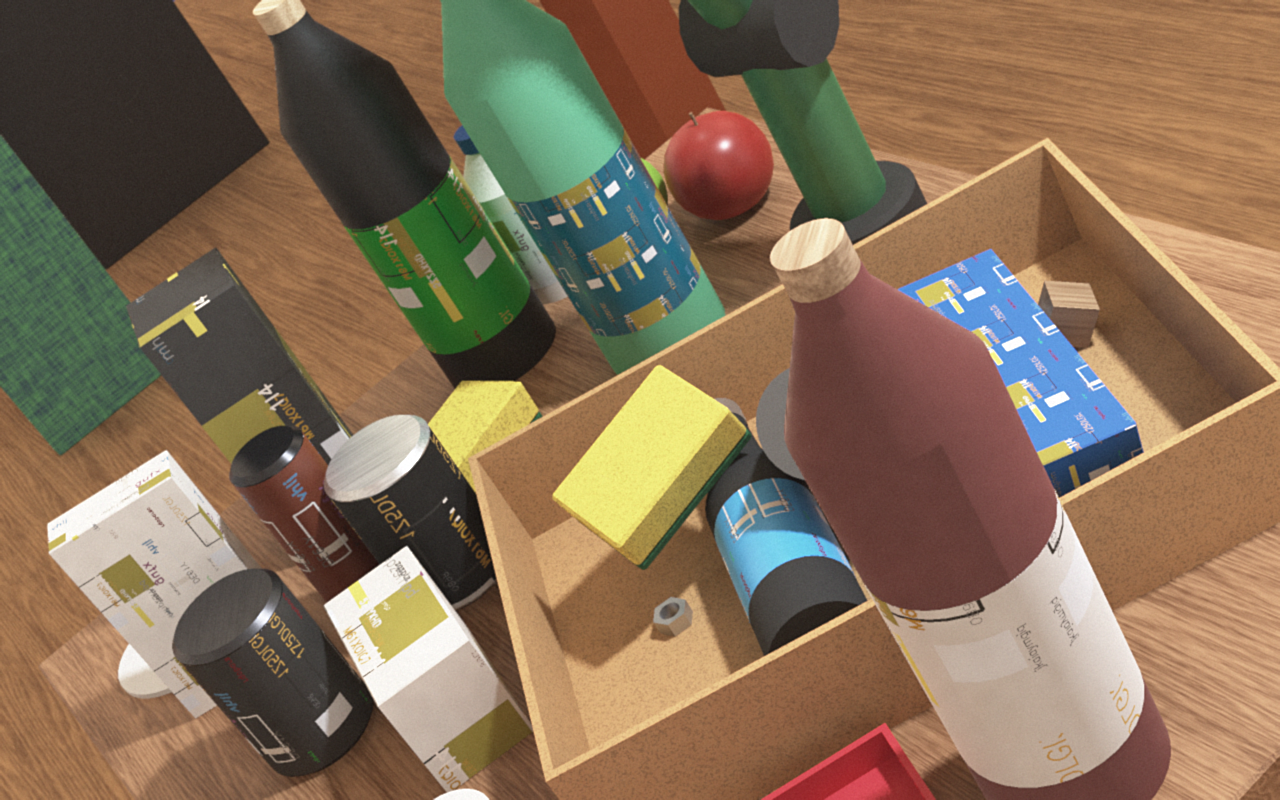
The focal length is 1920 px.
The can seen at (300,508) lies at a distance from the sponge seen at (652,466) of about 24.8 centimetres.
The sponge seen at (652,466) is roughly 6.8 centimetres across.
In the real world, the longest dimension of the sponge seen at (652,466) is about 9.7 centimetres.
